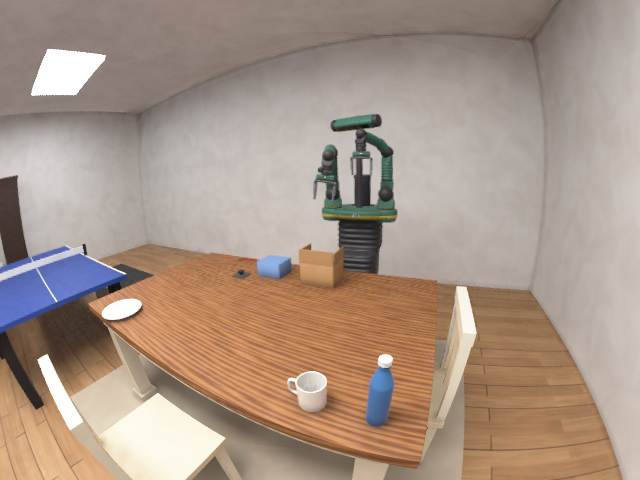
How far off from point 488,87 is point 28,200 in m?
7.887

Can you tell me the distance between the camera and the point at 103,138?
170.29 inches

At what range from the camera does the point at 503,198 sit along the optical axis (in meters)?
2.727

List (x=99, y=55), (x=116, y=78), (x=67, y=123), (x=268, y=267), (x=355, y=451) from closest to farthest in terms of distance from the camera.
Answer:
(x=355, y=451), (x=268, y=267), (x=99, y=55), (x=116, y=78), (x=67, y=123)

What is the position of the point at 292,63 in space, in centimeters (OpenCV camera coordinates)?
(-41.4, -265.5, 336.7)

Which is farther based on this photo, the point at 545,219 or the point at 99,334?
the point at 545,219

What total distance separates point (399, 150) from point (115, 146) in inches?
240.74

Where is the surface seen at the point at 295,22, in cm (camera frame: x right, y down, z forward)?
(-29.9, -265.1, 246.3)

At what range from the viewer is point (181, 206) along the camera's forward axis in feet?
16.441

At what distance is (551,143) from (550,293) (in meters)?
1.757

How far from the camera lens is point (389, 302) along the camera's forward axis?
132.8 centimetres

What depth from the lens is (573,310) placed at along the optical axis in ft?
5.267

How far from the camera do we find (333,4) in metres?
2.085

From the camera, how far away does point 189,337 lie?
3.349 ft

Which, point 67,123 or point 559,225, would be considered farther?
point 67,123

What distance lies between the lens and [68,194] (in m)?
3.748

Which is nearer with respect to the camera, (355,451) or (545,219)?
(355,451)

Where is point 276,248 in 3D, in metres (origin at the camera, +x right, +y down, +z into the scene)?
(-0.703, 0.137, 4.247)

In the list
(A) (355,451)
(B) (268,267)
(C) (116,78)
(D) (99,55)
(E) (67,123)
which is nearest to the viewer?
(A) (355,451)

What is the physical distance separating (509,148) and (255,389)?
3499 millimetres

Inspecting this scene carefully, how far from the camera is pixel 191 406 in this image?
4.646 feet

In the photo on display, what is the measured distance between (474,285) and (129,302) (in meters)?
3.718

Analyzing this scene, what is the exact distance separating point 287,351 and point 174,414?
0.660 metres
